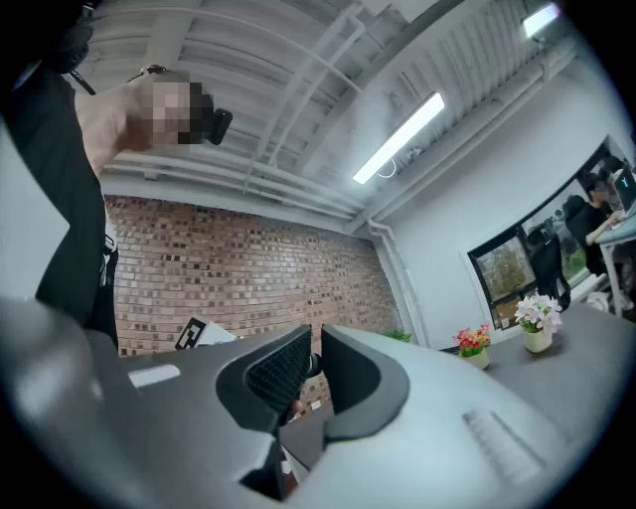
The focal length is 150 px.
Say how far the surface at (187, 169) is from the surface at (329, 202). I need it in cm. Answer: 173.3 centimetres
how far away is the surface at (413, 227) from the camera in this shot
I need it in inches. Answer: 93.3 inches
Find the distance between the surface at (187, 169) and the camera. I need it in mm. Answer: 1104 millimetres
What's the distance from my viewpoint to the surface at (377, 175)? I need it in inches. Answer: 87.7 inches
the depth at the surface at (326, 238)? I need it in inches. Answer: 88.4 inches
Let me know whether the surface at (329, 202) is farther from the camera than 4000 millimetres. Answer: no
